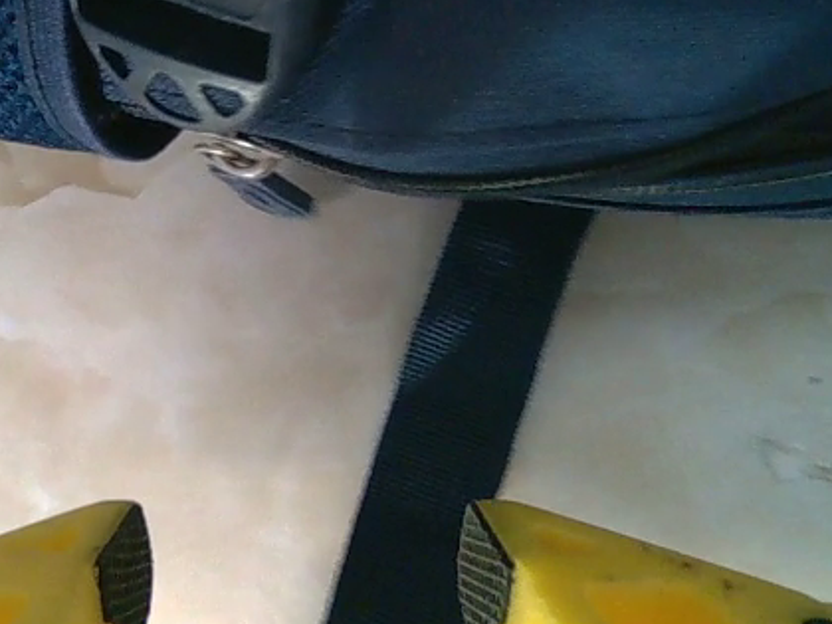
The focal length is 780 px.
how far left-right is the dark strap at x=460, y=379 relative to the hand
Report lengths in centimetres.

right 3.0

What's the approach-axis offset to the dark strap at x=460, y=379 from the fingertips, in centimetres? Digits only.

5.5

